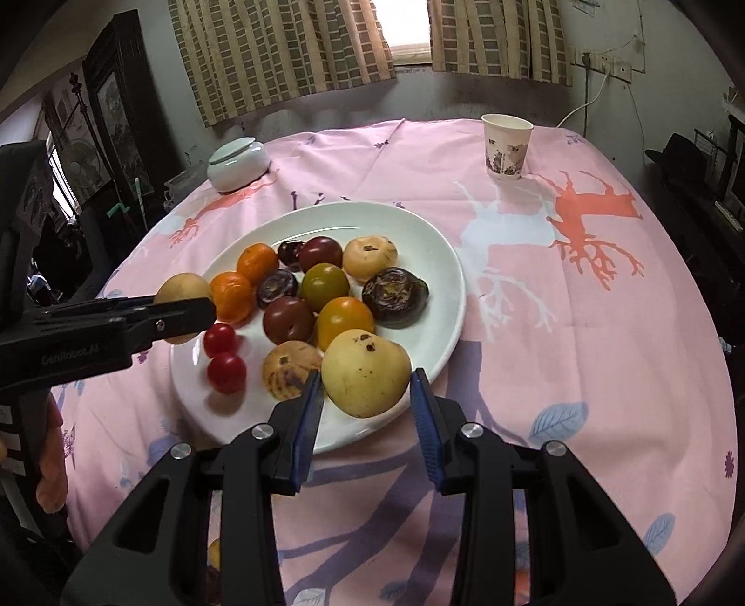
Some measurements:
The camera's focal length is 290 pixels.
To slide the paper cup toward the centre of the photo, which side of it should I push, right or left? right
If the image were wrongly displayed as its mirror image, which way would one look from the paper cup to find the pale yellow fruit located at <366, 371>, left or right? right
